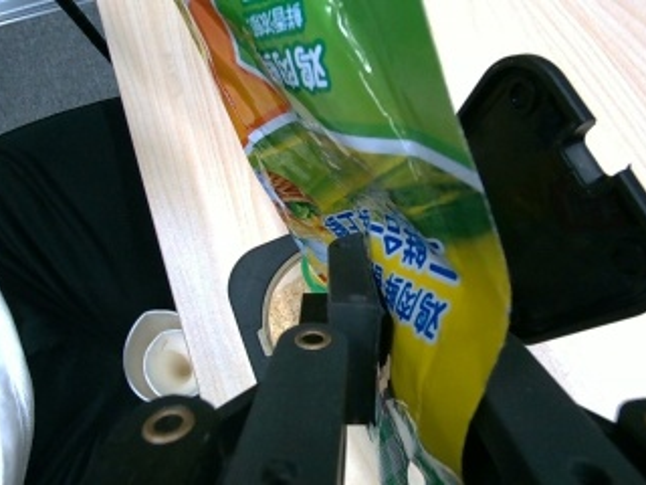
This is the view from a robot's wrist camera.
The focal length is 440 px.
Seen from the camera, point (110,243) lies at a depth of 0.37 m.
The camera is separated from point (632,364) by 0.23 m.
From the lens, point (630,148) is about 0.27 m away.
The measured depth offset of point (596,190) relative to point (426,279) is 0.03 m.
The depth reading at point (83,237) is 0.36 m.
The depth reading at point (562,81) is 0.10 m.
